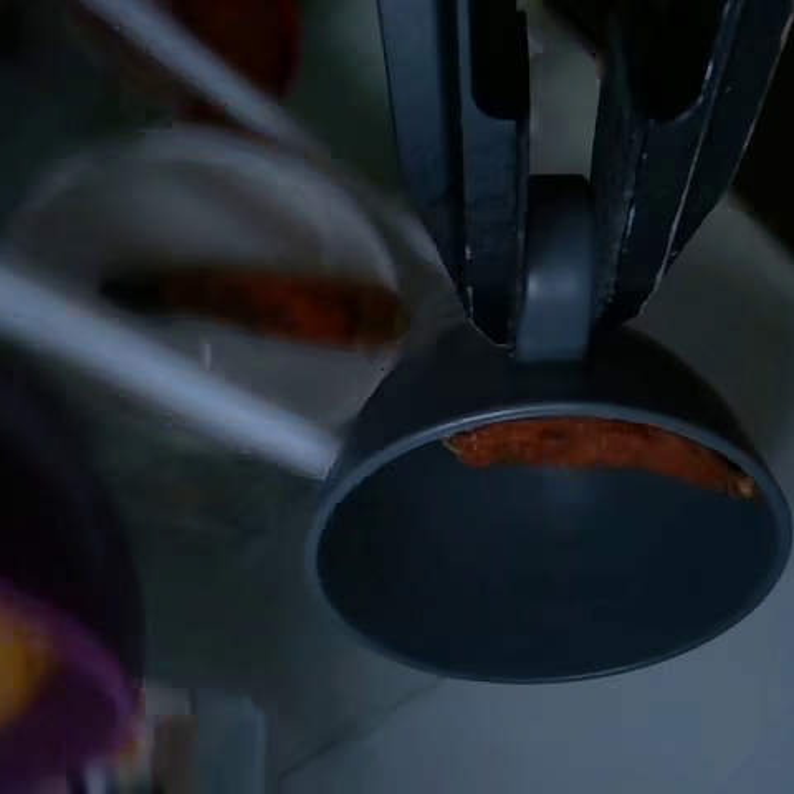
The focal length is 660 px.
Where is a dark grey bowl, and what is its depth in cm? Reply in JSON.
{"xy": [516, 574], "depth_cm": 19.8}
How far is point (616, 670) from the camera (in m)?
0.18
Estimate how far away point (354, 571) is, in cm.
16.7
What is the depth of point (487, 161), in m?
0.07
